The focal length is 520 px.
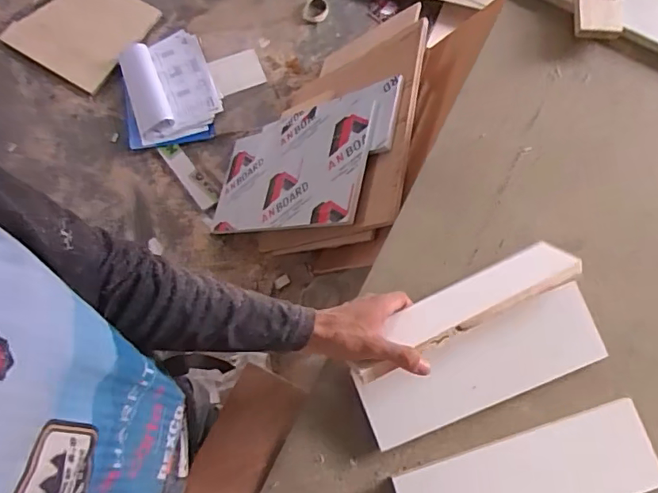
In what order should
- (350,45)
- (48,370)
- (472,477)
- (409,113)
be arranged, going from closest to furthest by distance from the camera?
(48,370) < (472,477) < (409,113) < (350,45)

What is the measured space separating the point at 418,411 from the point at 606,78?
1.807ft

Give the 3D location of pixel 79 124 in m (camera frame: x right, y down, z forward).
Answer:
(-0.769, -0.375, 1.593)

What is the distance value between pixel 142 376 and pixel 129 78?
140.3 cm

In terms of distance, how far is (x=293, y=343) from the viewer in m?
0.547

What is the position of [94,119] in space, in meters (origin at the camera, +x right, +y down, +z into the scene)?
(-0.724, -0.393, 1.596)

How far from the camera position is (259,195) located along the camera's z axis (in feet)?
4.608

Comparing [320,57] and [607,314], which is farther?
[320,57]

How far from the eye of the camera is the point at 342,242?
4.141 ft

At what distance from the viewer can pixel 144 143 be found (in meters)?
1.546

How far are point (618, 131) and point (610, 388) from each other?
36.1cm

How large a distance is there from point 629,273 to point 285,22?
1381mm

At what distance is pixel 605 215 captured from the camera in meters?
0.696

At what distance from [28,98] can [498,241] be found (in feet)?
4.994

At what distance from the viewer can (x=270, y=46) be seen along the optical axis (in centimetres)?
165.5

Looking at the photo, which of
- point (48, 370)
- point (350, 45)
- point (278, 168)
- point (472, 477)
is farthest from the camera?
point (350, 45)

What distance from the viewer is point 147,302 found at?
0.487 meters

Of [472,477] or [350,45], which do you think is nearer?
[472,477]

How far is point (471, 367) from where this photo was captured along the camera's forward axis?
62.8cm

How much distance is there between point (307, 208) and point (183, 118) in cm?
61.2

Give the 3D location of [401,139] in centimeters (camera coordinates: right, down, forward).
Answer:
(16.6, -24.6, 118.4)

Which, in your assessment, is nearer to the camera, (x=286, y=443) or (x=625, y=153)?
(x=286, y=443)

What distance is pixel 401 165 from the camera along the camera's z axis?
1.183m
